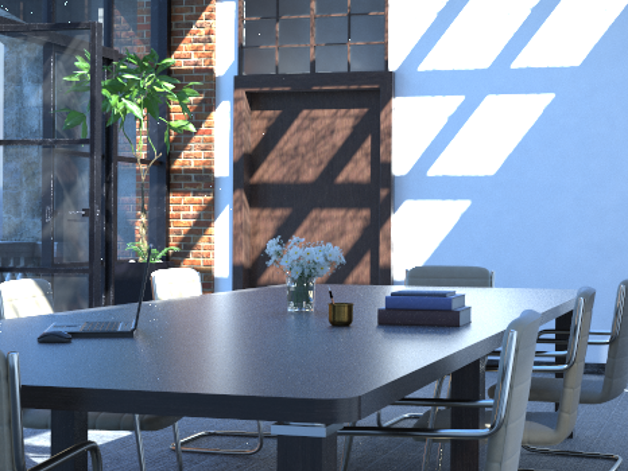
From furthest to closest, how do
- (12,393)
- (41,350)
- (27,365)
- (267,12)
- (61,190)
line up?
(267,12) > (61,190) > (41,350) > (27,365) > (12,393)

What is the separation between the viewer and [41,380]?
8.84ft

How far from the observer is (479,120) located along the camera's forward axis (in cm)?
959

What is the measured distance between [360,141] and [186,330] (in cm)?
617

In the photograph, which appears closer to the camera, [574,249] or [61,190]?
[61,190]

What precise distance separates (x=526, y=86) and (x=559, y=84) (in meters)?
0.27

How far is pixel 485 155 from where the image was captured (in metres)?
9.57

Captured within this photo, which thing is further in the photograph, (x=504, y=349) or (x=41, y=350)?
(x=41, y=350)

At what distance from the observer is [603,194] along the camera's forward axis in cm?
926

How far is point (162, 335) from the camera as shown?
3.77 metres

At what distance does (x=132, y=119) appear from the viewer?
9969 millimetres

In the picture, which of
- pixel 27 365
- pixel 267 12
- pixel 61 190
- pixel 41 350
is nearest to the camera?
pixel 27 365

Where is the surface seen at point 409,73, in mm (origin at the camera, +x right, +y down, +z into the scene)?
(783, -1336, 9784)

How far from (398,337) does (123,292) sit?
5423 millimetres

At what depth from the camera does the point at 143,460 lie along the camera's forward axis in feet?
15.6

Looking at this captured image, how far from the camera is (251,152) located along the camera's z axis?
406 inches

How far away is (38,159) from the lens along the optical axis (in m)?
7.92

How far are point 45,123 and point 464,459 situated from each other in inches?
185

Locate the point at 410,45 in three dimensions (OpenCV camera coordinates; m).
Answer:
(0.79, -1.57, 9.77)

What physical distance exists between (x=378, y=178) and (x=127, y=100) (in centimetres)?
231

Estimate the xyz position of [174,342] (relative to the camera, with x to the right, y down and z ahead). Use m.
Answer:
(-0.41, 0.31, 3.55)

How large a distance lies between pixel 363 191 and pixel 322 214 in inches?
15.9
